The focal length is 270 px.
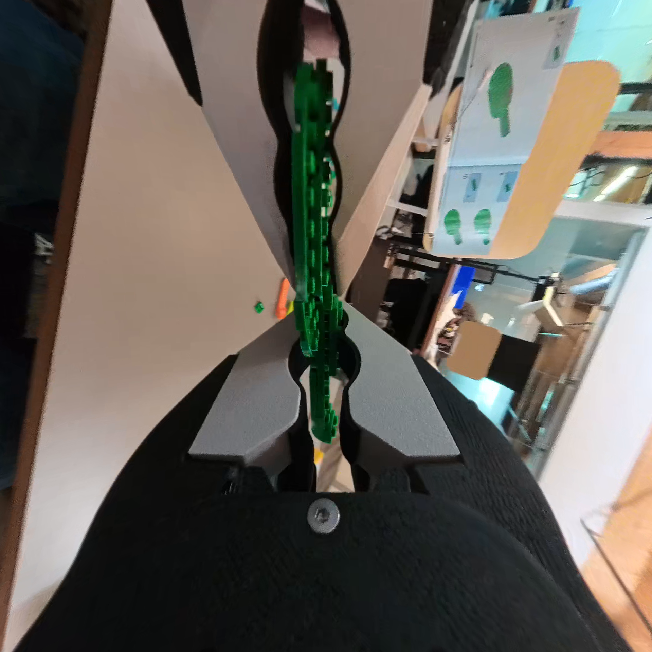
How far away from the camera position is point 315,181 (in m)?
0.082

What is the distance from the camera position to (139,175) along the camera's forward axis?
9.56 inches

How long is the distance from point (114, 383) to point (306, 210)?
0.309 meters

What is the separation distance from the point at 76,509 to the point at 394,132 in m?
0.435

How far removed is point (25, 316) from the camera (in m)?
0.408

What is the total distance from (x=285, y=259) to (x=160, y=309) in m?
0.262

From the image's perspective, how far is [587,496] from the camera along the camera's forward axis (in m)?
3.140

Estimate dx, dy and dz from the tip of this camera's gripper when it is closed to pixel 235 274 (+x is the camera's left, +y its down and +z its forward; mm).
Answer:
(124, -58, 225)

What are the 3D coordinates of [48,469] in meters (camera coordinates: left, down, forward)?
(0.260, 0.134, 0.256)

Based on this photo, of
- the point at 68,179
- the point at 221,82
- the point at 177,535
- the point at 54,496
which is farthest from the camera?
the point at 54,496

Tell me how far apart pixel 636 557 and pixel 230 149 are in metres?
5.022

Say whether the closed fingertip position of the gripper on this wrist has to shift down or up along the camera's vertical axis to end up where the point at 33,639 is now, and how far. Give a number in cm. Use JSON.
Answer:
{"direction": "down", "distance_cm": 6.0}

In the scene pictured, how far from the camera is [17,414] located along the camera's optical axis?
333 millimetres

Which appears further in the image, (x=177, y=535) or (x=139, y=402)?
(x=139, y=402)

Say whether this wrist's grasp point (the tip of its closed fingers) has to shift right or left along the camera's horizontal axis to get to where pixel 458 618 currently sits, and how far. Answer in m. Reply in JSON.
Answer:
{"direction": "right", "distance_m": 0.019}

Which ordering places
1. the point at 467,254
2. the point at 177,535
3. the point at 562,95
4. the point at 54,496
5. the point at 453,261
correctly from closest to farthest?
the point at 177,535
the point at 54,496
the point at 562,95
the point at 467,254
the point at 453,261

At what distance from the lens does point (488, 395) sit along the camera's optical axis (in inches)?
143.89

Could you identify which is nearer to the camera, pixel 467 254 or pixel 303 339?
pixel 303 339

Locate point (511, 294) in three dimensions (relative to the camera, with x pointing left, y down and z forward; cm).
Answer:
(-241.1, -40.8, 355.4)

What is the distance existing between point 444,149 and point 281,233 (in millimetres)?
531

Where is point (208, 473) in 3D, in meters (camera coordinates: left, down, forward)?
(0.026, 0.033, 0.060)

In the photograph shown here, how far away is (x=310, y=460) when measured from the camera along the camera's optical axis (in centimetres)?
9.4

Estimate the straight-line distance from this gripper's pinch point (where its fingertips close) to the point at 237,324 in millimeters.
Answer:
291

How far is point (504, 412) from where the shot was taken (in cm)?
361.1

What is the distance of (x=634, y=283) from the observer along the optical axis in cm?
298.3

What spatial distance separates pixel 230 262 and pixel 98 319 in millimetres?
160

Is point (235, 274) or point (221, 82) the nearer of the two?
point (221, 82)
